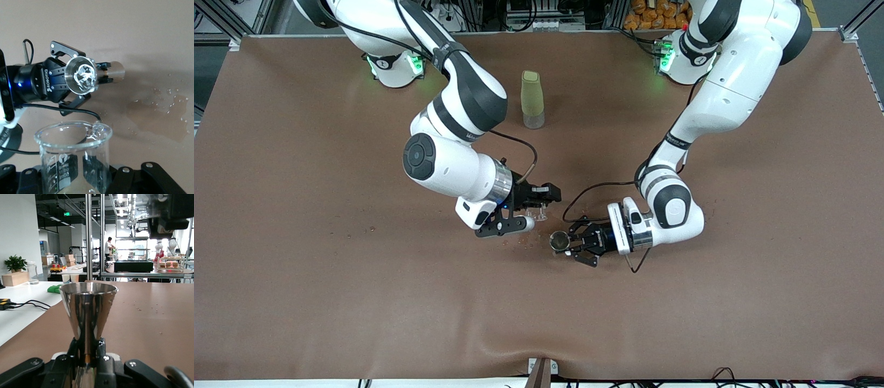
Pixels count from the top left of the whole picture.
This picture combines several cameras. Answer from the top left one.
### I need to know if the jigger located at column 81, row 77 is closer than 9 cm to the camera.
No

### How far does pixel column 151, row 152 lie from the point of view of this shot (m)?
0.408 m

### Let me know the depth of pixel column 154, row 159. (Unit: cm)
40.8 cm

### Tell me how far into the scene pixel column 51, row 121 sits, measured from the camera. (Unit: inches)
22.7 in

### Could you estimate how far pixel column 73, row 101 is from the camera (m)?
0.248 m

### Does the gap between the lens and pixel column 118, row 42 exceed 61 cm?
No

